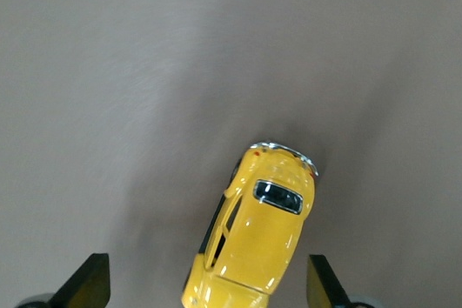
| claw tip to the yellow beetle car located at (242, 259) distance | 1.6 cm. |
